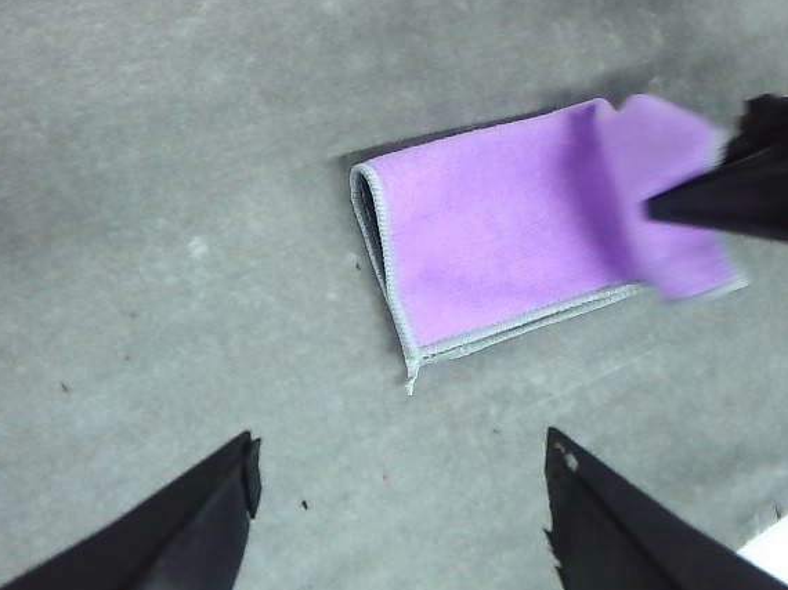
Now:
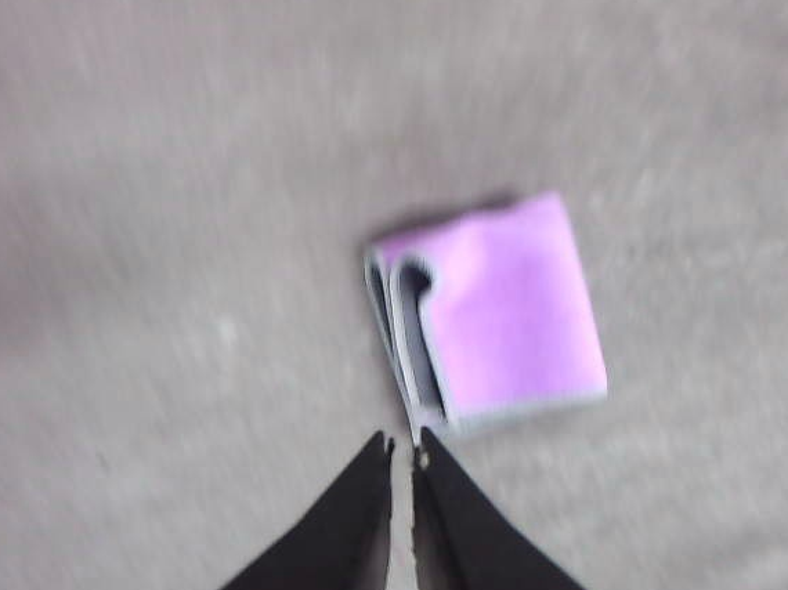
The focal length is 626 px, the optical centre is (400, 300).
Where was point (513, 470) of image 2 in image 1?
[505, 393]
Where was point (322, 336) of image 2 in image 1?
[303, 254]
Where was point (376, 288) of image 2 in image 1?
[362, 202]
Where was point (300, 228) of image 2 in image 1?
[276, 133]
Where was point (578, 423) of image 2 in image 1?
[573, 345]
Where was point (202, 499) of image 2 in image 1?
[178, 428]
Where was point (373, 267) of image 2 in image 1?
[359, 180]
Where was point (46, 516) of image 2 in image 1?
[8, 448]
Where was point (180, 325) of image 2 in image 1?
[144, 242]
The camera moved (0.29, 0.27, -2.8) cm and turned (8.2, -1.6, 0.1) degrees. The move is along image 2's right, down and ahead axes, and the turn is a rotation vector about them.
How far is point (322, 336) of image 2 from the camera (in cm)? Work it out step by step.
Same point in image 1: (303, 254)
Lens distortion: small
Without the rotation = (303, 254) rotated by (-8.2, 1.6, -0.1) degrees = (321, 344)
Shift in y = 344 − 336 = 8 px, too small to triangulate
Estimated depth ≈ 35.4 cm
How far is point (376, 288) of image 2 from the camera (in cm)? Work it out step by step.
Same point in image 1: (362, 202)
Lens distortion: small
Without the rotation = (362, 202) rotated by (-8.2, 1.6, -0.1) degrees = (380, 293)
Shift in y = 293 − 288 = 5 px, too small to triangulate
Estimated depth ≈ 36.2 cm
